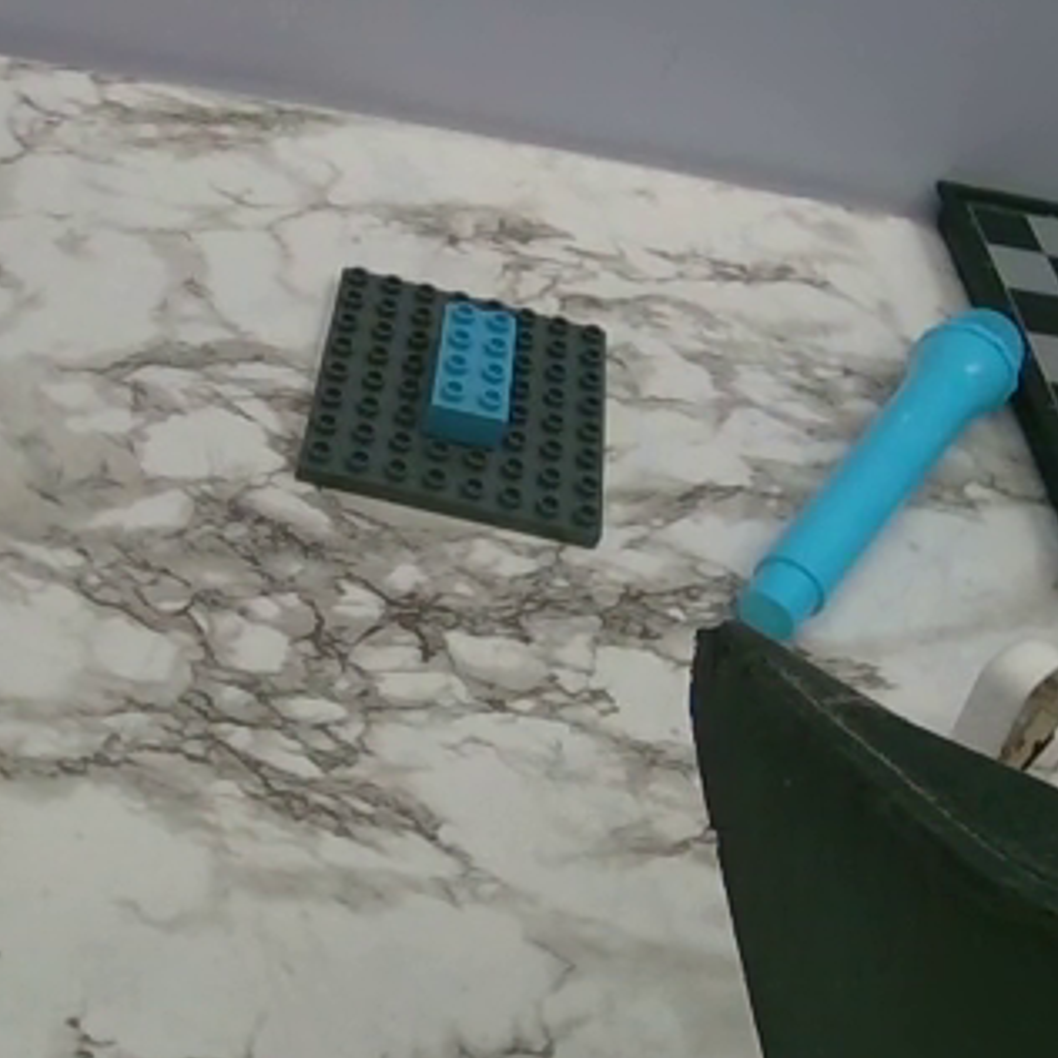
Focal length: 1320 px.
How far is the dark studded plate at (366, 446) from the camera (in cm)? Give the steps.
Physical size ≈ 12.8 cm
Opposite edges: (318, 372), (605, 438)
Apparent size = √((605 - 318)² + (438 - 372)²) = 294 px
Distance from the camera = focal length · physical size / apparent size = 1320 · 12.8 / 294 = 57.5 cm
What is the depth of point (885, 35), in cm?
68.0
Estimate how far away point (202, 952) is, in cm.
40.7
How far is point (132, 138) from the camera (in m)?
0.659
